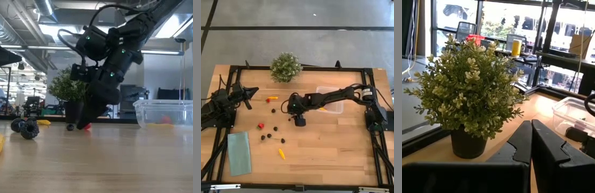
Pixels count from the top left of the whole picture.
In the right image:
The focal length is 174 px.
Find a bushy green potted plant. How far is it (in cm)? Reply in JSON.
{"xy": [467, 96], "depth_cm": 24.8}
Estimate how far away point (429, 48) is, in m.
4.250
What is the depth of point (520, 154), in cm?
6.4
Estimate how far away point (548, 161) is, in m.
0.067
